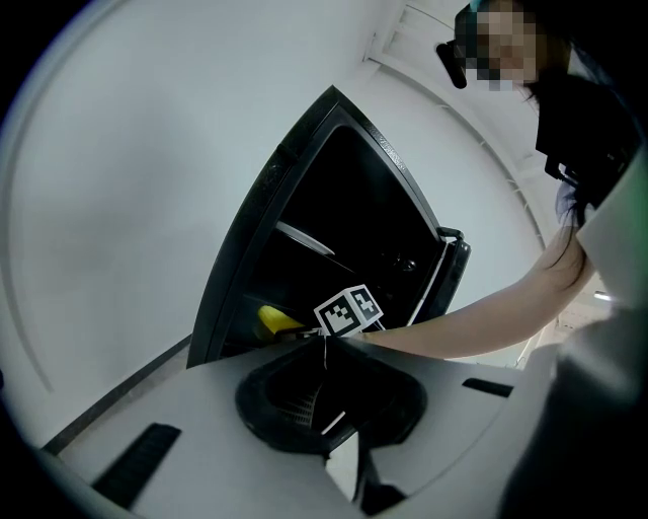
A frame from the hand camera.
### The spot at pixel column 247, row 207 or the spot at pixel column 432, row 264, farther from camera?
The spot at pixel column 432, row 264.

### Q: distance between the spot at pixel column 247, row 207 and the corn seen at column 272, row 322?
About 27.1 cm.

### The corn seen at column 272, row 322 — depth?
About 31.1 cm.

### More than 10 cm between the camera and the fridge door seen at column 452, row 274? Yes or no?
Yes.

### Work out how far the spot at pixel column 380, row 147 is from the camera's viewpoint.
About 16.3 cm.

